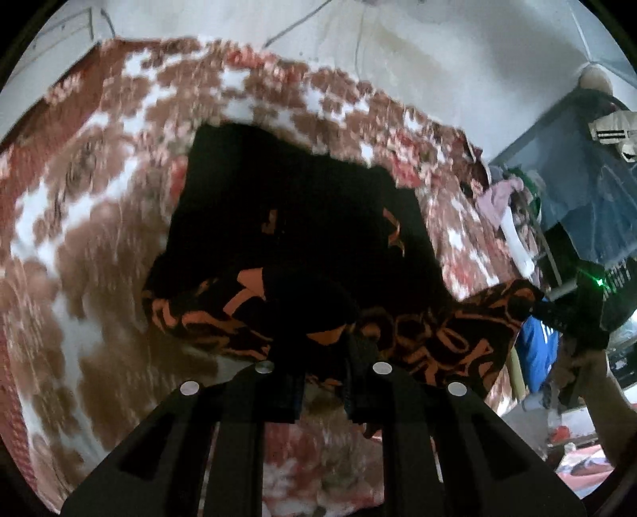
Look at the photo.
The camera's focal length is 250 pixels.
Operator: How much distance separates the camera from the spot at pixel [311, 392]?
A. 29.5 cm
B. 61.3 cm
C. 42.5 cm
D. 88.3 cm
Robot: A
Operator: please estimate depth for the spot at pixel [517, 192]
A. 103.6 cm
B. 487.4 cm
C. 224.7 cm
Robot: A
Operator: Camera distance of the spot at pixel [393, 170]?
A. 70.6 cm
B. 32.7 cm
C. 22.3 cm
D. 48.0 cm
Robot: A
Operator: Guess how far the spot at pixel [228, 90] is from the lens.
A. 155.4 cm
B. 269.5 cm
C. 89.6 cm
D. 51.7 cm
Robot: D
